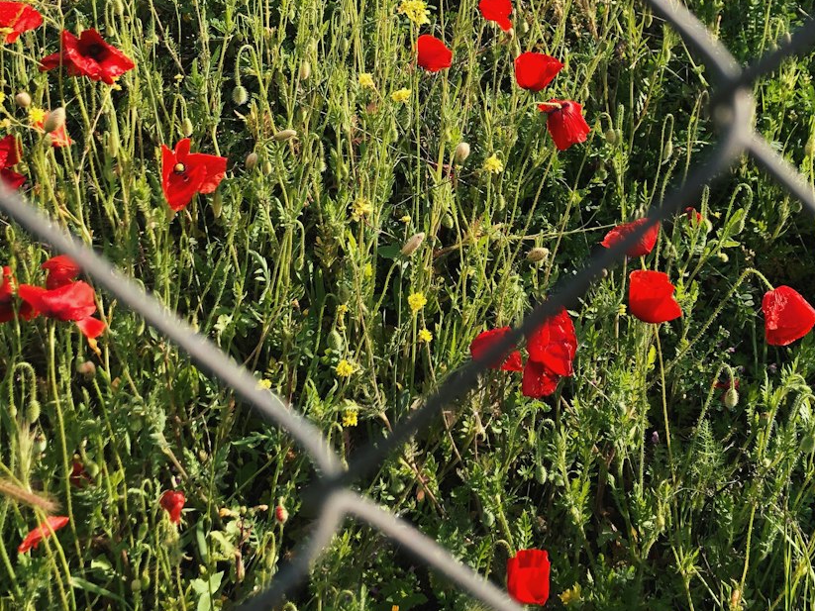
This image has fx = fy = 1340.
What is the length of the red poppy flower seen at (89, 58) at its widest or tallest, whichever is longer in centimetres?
7.5 cm

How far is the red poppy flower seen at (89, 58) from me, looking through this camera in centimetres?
107.2 cm

